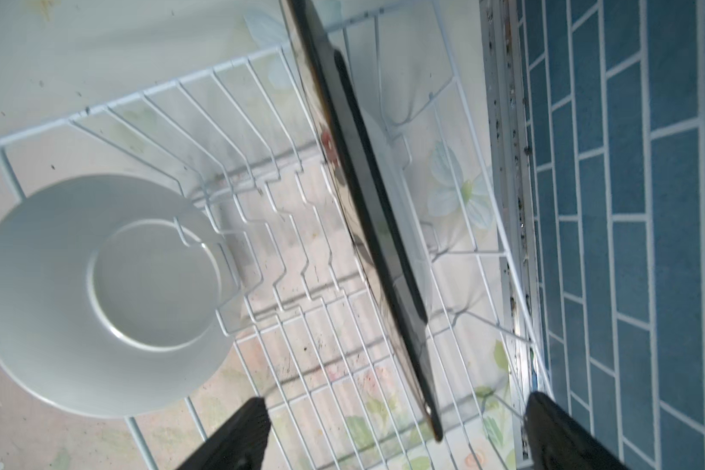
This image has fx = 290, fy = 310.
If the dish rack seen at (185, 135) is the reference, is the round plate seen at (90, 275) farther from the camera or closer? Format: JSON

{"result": "closer"}

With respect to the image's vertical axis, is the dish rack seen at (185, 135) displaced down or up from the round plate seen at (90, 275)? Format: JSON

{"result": "up"}

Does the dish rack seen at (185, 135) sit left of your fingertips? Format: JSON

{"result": true}

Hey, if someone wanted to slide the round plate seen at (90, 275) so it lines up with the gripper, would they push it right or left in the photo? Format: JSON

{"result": "right"}

